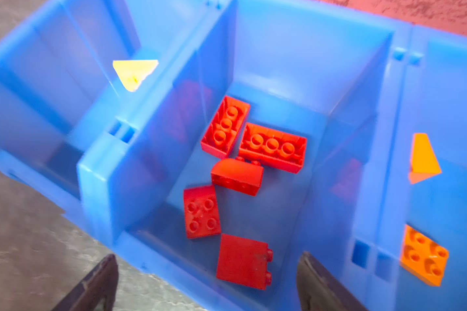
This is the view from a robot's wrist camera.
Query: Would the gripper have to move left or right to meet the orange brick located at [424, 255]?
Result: right
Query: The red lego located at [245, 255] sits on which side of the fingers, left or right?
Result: right
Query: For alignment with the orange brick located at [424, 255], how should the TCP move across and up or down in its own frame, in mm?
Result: right 187, down 75
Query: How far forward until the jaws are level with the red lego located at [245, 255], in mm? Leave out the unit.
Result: 59
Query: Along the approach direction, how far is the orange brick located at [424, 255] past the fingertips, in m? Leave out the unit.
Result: 0.061
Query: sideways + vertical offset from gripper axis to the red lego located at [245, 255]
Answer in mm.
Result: right 36, down 69
